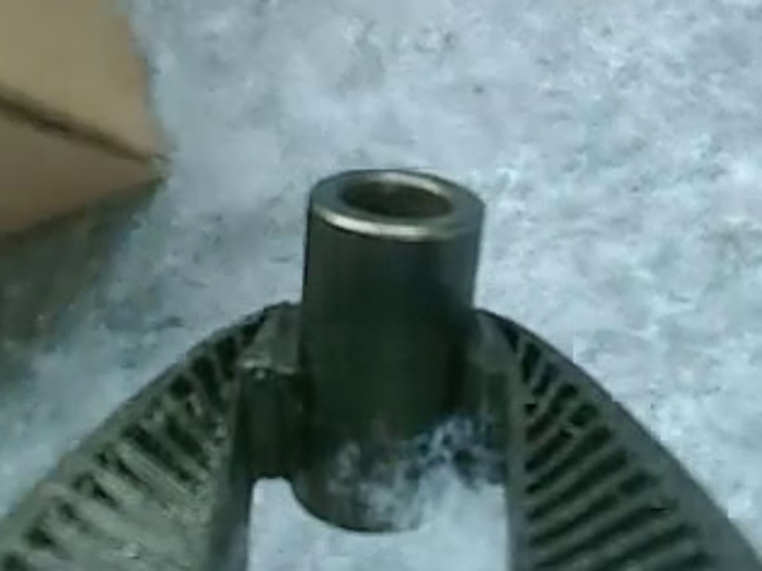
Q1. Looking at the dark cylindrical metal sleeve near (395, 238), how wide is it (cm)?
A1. 1.7 cm.

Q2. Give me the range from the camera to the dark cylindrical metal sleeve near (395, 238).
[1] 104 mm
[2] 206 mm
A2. 1

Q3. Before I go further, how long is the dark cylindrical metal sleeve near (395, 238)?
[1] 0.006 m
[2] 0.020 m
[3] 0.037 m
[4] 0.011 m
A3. 3

